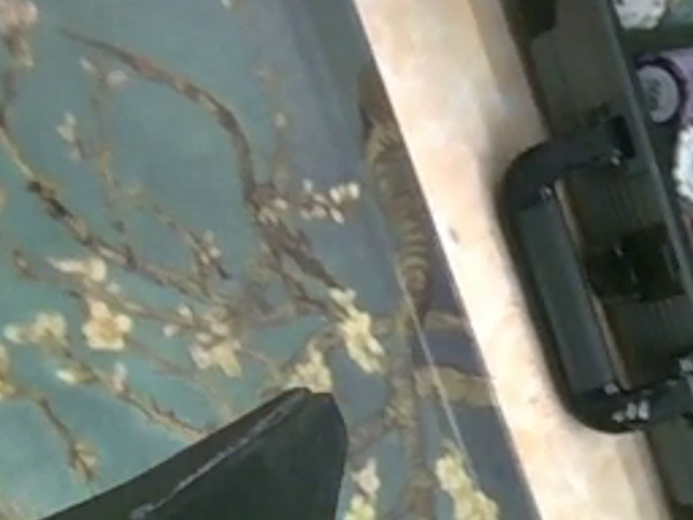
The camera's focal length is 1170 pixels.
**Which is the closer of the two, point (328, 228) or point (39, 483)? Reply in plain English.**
Going with point (39, 483).

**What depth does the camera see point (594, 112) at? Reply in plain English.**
Maybe 52.0 centimeters.

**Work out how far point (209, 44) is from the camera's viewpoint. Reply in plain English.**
It's about 43.8 centimeters away.

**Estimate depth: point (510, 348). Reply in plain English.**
Point (510, 348) sits about 51.9 centimeters away.

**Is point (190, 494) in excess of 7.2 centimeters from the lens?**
Yes.

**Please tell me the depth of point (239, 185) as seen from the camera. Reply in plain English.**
Roughly 43.0 centimeters.

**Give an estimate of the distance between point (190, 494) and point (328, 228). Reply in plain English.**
About 34.4 centimeters.

